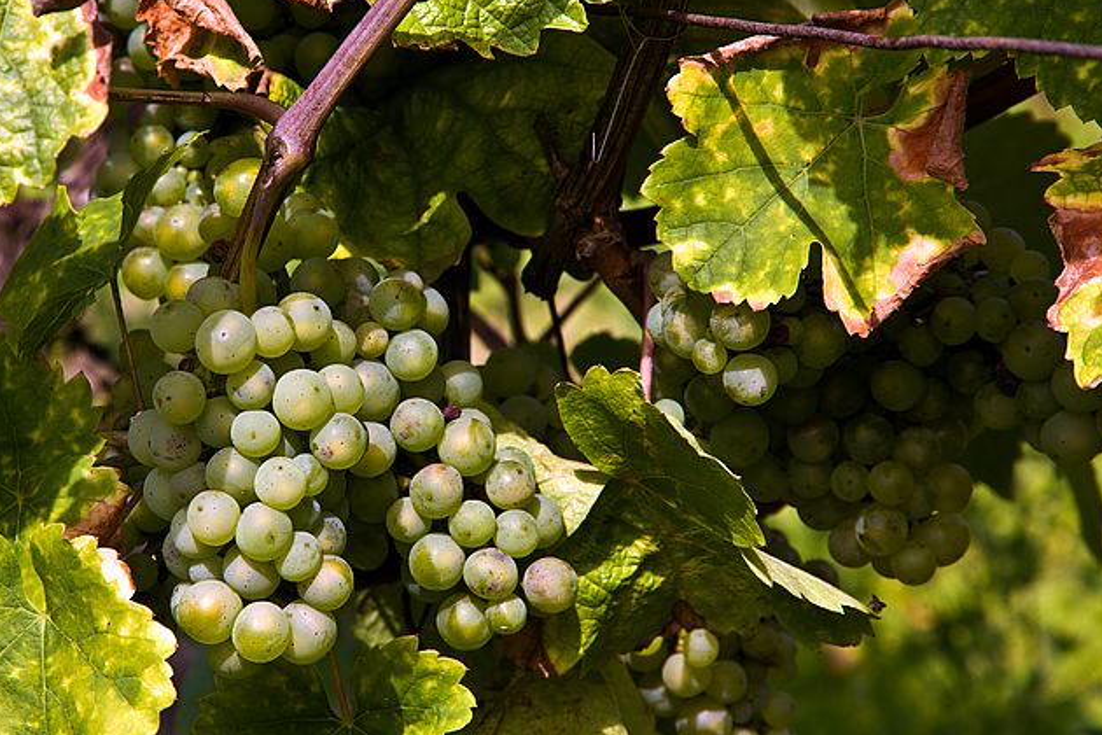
Operator: For my lab report, what is the width of the cluster of white grapes @ column 312, row 431 in inches? Reply in plain English.
Robot: A gripper closing on the cluster of white grapes @ column 312, row 431 needs an opening of about 3.4 inches.
Operator: Sanity check: how long is the cluster of white grapes @ column 312, row 431 really in inches? Reply in plain English.
Robot: The maximum extent of the cluster of white grapes @ column 312, row 431 is roughly 5.5 inches.
Operator: Identify the one closer to the camera: the grape bunch @ column 739, row 730 or the cluster of white grapes @ column 312, row 431. Reply in plain English.
Robot: Of the cluster of white grapes @ column 312, row 431 and the grape bunch @ column 739, row 730, the one nearer the lens is the cluster of white grapes.
